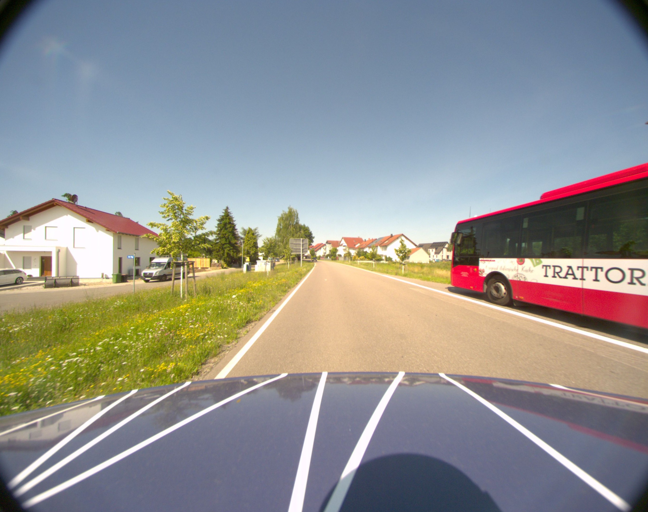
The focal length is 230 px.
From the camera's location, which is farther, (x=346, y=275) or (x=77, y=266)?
(x=77, y=266)

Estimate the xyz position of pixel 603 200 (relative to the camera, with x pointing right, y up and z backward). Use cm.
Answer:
(536, 112, -438)

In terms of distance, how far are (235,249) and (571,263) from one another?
52809mm

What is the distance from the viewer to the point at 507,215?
671cm

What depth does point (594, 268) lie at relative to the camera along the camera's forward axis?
4.47 meters

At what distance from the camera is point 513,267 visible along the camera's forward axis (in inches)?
251

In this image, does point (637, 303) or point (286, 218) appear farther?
point (286, 218)

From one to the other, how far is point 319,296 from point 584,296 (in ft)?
24.5

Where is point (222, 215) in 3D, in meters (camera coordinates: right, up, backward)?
(-22.83, 9.43, -50.43)

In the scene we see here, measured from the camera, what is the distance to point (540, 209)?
18.9 feet

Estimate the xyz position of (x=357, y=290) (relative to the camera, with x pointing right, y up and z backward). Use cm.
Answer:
(155, -155, -1110)

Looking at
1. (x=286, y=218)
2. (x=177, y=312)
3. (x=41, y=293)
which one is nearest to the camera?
(x=177, y=312)

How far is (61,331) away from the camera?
6116mm

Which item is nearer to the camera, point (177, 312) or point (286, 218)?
point (177, 312)

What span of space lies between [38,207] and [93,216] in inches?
151

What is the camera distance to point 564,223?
282 inches

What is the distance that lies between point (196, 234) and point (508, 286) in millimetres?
10651

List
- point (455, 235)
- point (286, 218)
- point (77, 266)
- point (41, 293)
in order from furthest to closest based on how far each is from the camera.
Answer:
1. point (286, 218)
2. point (77, 266)
3. point (41, 293)
4. point (455, 235)

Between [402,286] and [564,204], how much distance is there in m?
7.69

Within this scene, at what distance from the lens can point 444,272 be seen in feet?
149

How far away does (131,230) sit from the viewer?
28258mm

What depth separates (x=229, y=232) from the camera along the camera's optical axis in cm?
5014

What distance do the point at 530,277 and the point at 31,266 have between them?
39495mm
